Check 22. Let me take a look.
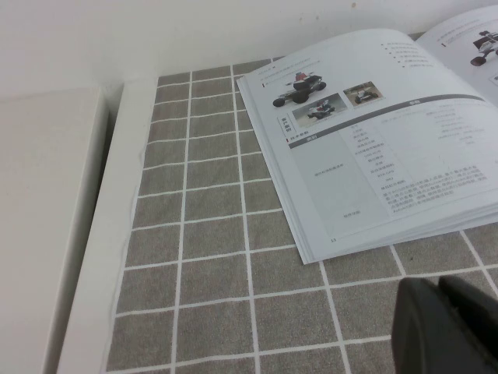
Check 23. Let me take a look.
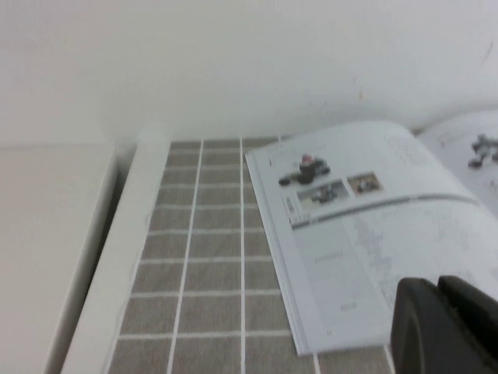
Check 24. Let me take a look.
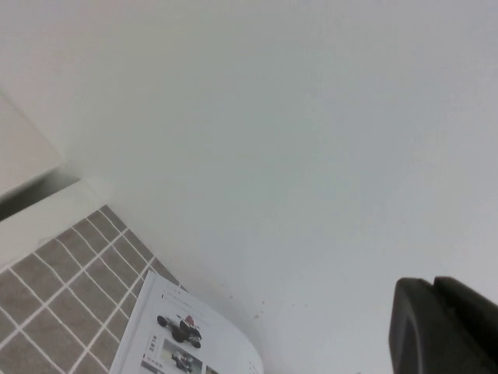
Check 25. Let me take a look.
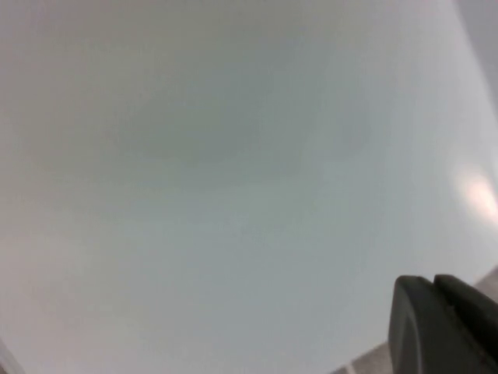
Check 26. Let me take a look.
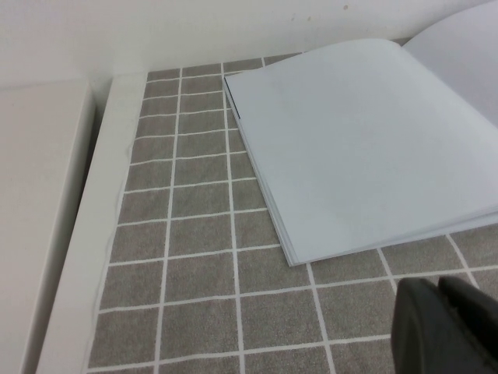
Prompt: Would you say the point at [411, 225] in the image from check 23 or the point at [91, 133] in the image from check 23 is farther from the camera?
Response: point at [91, 133] in the image from check 23

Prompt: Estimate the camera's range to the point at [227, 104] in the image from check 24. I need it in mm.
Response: 534

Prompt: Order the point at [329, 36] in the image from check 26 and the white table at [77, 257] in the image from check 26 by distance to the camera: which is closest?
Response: white table at [77, 257] in the image from check 26

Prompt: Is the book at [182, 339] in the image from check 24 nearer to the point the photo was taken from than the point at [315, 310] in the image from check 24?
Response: Yes.

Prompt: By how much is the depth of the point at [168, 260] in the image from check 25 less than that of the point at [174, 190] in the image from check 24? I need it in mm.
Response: 376

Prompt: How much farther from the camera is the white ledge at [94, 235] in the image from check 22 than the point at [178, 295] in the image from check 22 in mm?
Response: 58

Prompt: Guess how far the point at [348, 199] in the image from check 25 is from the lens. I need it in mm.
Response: 211

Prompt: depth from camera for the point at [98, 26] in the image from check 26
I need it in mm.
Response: 525

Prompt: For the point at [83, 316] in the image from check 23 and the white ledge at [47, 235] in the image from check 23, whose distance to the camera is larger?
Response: white ledge at [47, 235] in the image from check 23

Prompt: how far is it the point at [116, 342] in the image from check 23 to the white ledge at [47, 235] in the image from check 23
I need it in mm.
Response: 162

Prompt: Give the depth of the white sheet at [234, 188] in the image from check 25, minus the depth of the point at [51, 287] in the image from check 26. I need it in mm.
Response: -135

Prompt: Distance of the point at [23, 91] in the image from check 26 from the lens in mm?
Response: 564

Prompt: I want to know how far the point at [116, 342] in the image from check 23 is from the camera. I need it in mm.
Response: 338

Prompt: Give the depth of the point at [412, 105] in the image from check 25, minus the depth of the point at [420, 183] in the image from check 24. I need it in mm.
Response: -310

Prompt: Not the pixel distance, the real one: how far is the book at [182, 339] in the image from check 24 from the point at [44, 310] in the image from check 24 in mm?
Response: 172

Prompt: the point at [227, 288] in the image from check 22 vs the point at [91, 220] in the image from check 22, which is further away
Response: point at [91, 220] in the image from check 22

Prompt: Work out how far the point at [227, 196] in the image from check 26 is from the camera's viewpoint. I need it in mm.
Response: 382

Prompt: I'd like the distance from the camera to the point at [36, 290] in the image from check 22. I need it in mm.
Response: 340

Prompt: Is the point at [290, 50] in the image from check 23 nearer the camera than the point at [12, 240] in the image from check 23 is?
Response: No.

